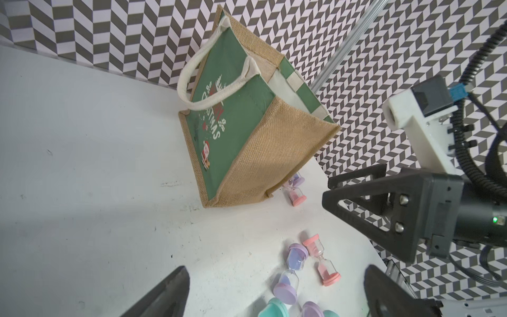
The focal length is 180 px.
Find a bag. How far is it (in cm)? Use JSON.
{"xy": [257, 123], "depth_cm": 24.1}
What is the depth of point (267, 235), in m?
0.387
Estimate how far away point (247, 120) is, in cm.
25.4
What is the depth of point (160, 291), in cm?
7.3
